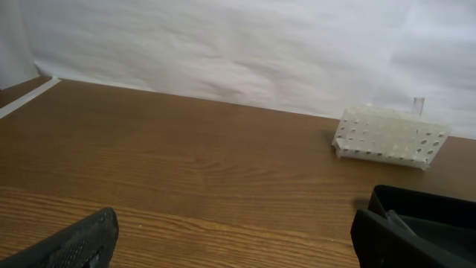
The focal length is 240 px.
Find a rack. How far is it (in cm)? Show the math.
Pixel: (390, 135)
Opposite edges: (339, 121), (447, 137)
Apparent span = √((447 − 339)² + (137 − 121)²) = 109 px
True span ≈ 19.3 cm
Depth = focal length × true span / apparent span = 240 × 19.3 / 109 = 42.5 cm
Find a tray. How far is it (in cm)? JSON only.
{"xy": [428, 212], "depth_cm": 34.3}
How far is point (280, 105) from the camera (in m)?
0.633
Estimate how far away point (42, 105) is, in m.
0.512
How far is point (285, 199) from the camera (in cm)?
35.8
